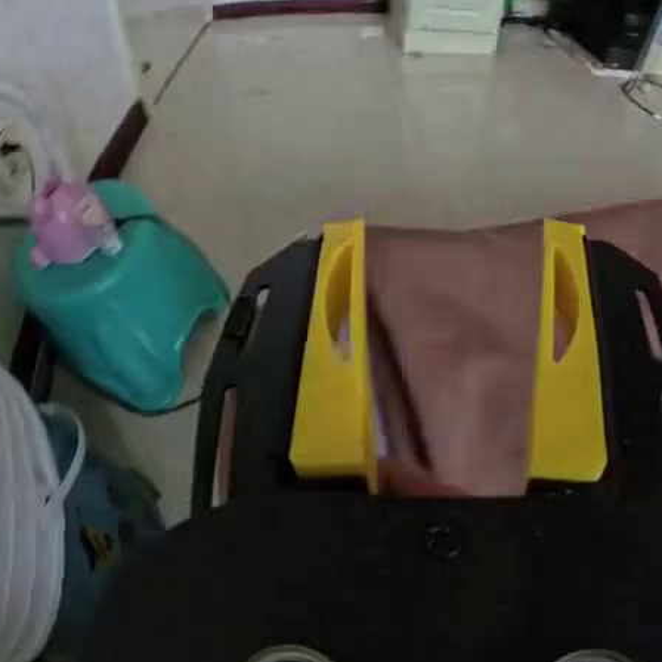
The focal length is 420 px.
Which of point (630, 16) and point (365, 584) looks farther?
point (630, 16)

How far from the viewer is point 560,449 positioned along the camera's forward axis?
6.4cm

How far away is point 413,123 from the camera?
129.2 cm

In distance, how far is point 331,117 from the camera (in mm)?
1330

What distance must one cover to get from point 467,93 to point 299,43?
0.888 meters

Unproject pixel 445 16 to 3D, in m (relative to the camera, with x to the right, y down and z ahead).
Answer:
(0.437, -1.368, 1.424)

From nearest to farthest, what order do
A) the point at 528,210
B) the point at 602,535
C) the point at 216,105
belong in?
the point at 602,535, the point at 528,210, the point at 216,105

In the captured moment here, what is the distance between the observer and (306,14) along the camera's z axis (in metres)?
1.845

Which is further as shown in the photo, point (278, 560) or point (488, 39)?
point (488, 39)

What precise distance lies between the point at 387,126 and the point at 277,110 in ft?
1.366

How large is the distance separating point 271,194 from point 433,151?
534 millimetres

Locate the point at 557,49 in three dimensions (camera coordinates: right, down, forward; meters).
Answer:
(1.181, -1.508, 1.651)

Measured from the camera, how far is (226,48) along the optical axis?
1.695m

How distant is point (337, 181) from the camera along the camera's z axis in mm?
1155

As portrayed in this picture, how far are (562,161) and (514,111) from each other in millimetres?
334

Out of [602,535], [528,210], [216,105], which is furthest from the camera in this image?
[216,105]

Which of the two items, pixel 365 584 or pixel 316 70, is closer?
pixel 365 584

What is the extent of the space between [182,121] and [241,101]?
23.8cm

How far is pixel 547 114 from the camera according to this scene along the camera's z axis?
4.290 feet

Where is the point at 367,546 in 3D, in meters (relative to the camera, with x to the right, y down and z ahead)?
(0.003, 0.030, 0.056)

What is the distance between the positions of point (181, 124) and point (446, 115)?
0.977 metres

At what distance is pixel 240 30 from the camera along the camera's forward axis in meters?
1.809

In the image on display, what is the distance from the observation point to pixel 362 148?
4.034ft
